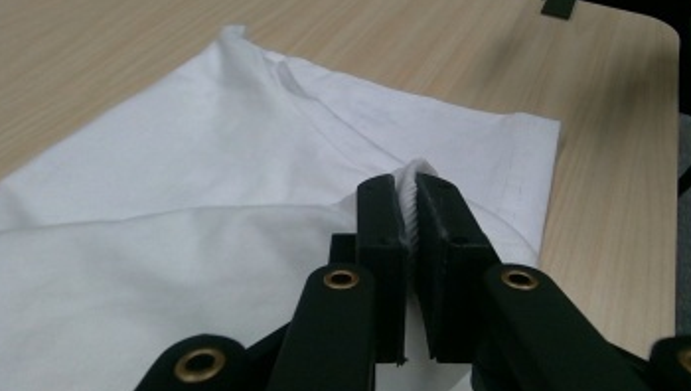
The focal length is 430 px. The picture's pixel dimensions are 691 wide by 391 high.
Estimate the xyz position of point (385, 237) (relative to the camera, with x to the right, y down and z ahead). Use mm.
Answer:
(7, 8, 78)

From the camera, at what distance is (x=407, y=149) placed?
20.7 cm

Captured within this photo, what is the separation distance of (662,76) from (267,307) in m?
0.277

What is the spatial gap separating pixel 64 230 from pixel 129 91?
10.1cm

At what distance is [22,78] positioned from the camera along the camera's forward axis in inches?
9.68

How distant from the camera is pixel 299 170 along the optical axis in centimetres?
19.0

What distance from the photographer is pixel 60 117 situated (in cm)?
22.3

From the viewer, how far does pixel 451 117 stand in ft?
0.730

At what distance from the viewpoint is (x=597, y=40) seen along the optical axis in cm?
27.7

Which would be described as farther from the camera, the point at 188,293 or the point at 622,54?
the point at 622,54

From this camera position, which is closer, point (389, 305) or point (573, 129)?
point (389, 305)

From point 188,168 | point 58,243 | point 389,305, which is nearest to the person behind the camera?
point 389,305

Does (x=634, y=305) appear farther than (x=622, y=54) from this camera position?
No

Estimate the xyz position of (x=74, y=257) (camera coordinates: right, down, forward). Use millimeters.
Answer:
(-99, 23, 160)

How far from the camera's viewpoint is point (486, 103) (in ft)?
0.760

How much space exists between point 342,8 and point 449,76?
10.5 centimetres

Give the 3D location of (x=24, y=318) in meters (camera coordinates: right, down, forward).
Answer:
(-0.107, 0.041, 0.148)

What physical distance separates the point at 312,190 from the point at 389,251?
11.0 cm

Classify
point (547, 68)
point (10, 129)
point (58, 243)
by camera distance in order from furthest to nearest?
point (547, 68), point (10, 129), point (58, 243)

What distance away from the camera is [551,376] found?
4.9cm

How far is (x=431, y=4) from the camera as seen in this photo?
30.7 cm

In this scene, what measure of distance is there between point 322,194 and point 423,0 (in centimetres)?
20.8

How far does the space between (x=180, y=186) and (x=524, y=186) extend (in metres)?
0.154
